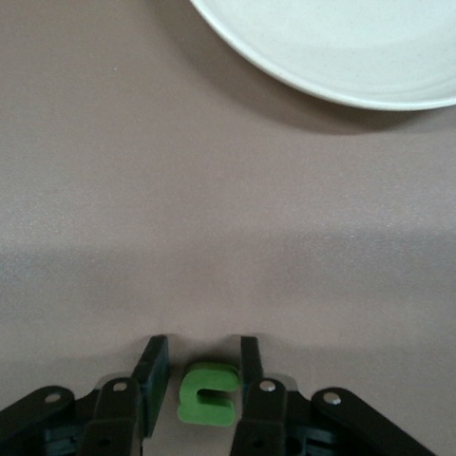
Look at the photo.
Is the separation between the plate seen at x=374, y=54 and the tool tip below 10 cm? no
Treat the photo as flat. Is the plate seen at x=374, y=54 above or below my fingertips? above
